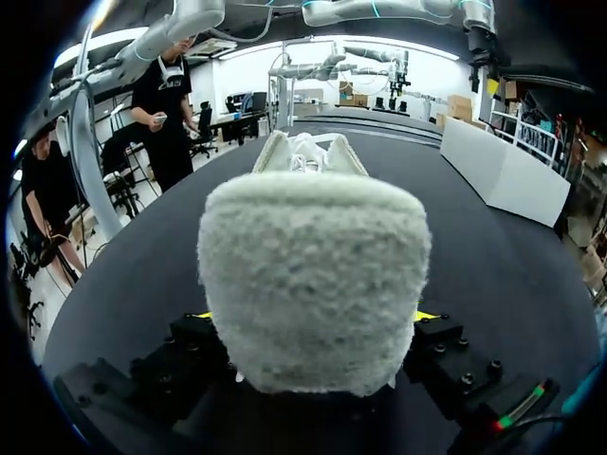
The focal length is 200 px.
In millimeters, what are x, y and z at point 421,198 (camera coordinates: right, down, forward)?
(176, -59, 302)

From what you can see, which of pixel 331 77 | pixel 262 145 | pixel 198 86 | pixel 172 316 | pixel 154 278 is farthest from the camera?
pixel 198 86

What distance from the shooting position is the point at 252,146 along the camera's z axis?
564 millimetres

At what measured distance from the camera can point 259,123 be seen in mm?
2188

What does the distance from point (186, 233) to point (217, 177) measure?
0.190 metres

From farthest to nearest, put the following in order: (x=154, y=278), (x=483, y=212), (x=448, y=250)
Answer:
(x=483, y=212) → (x=448, y=250) → (x=154, y=278)

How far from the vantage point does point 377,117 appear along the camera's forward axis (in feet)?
4.559

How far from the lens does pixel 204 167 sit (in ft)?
1.436

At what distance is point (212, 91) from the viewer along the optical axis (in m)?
3.424

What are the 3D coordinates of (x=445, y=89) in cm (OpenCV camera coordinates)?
(254.4, -286.9, 256.7)

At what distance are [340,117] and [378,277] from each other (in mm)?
1447

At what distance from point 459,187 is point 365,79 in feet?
12.892

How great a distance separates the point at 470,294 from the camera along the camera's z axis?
154 millimetres

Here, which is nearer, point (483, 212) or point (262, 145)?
point (483, 212)

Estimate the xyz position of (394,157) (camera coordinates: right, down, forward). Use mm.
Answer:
(203, -201, 476)

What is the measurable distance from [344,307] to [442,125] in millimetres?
2600

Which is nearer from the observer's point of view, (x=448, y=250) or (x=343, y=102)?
(x=448, y=250)

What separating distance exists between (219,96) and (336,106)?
111.01 inches

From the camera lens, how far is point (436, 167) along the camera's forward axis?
0.445m

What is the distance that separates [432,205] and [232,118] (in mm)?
1935

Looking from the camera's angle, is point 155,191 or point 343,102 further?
point 343,102

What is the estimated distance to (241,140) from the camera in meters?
1.703

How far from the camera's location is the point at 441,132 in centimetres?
118.1
